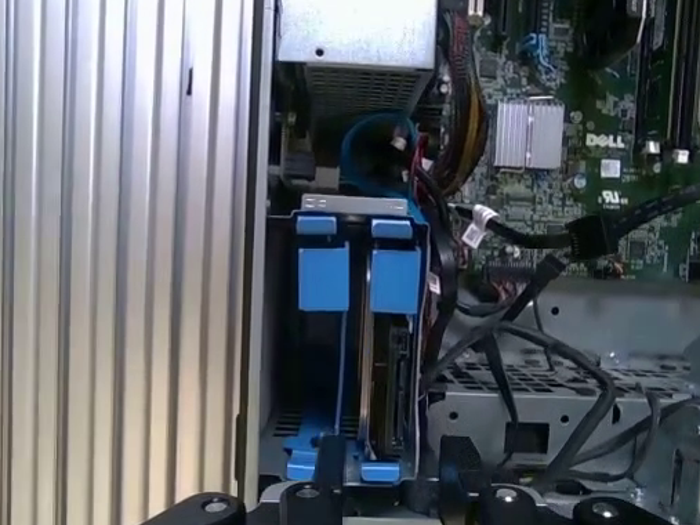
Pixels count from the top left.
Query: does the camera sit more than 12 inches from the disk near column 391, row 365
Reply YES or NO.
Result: NO
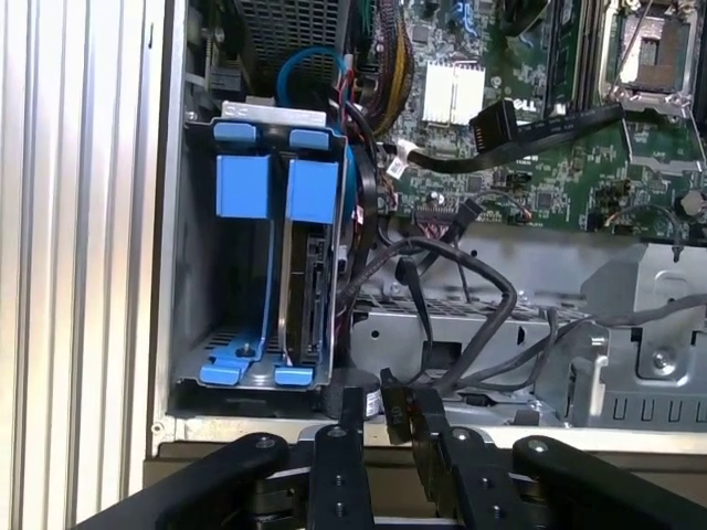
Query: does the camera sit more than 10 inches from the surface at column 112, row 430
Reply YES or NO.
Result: NO
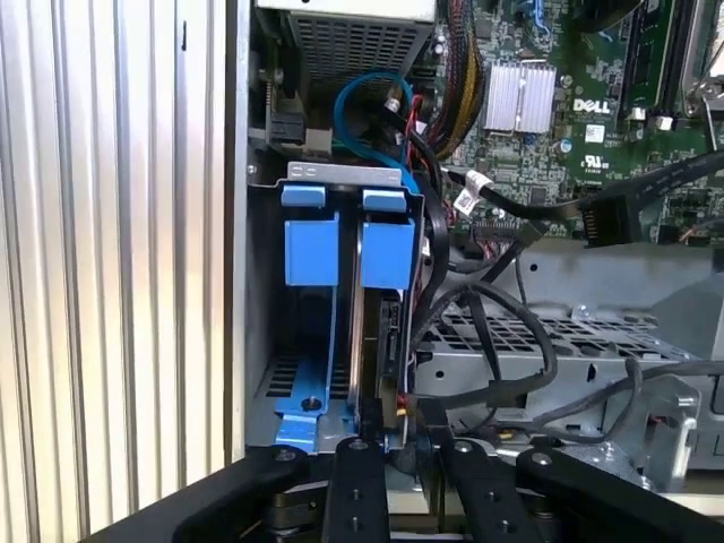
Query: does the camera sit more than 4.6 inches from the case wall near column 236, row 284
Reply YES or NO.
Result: YES
